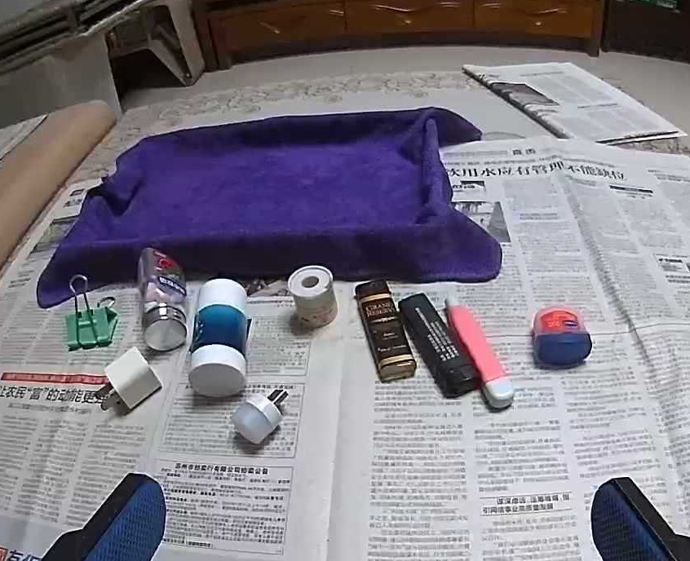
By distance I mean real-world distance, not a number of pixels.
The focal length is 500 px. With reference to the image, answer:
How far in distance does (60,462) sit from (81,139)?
0.51m

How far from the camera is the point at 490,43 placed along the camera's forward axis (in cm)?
204.1

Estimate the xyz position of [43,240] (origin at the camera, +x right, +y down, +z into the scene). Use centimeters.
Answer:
(-33.4, -5.2, 48.5)

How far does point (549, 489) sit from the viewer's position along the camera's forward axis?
233mm

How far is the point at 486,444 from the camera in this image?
0.26 metres

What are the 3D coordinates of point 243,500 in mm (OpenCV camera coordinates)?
(-57, 118, 251)

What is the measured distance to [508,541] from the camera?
216 millimetres

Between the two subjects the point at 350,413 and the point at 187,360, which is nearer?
the point at 350,413

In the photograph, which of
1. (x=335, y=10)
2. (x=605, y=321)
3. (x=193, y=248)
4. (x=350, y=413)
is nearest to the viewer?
(x=350, y=413)

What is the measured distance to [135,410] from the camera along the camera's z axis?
0.30 meters

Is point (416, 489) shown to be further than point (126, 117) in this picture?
No

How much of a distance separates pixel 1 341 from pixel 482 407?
40.4 centimetres

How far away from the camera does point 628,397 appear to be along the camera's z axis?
0.875 ft

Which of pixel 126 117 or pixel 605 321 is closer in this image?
pixel 605 321

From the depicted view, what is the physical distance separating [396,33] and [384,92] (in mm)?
1654

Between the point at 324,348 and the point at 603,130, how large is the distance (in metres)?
0.43

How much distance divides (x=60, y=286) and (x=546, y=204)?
0.44 metres

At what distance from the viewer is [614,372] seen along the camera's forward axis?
11.10 inches

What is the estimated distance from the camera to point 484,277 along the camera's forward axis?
1.159ft

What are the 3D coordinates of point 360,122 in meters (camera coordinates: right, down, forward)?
(0.015, -0.164, 0.504)

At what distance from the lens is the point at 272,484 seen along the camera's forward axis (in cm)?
25.7

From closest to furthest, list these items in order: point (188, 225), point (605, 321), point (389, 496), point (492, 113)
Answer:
point (389, 496), point (605, 321), point (188, 225), point (492, 113)

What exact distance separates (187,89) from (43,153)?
1.65 metres
